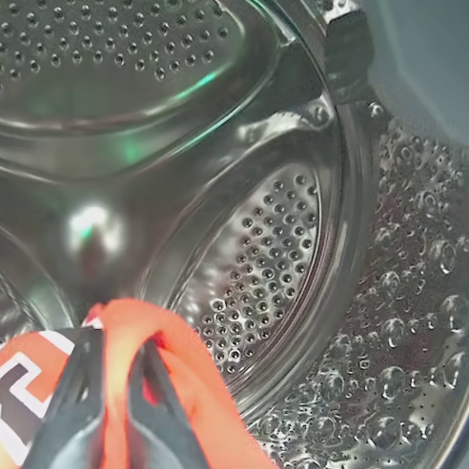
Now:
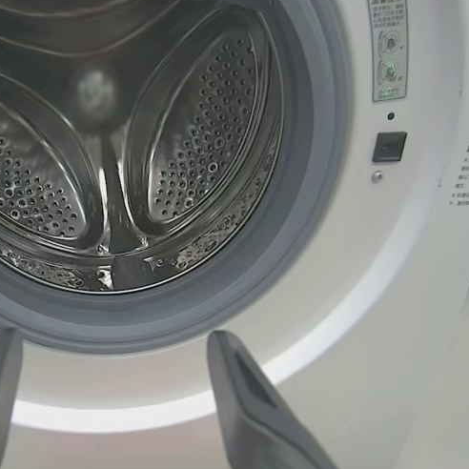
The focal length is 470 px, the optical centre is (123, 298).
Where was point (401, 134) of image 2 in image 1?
out of view
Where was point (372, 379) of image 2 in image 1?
out of view
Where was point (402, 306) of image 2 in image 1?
out of view
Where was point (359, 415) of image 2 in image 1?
out of view
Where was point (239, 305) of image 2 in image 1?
out of view
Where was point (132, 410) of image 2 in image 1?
out of view
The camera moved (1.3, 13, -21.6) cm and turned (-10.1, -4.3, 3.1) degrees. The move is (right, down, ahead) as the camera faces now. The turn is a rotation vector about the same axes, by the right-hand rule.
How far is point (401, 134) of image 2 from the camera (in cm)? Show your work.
Same point in image 1: out of view, so can't triangulate
Estimated depth ≈ 29.6 cm
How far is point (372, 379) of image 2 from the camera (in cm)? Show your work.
Same point in image 1: out of view, so can't triangulate
Estimated depth ≈ 39.8 cm
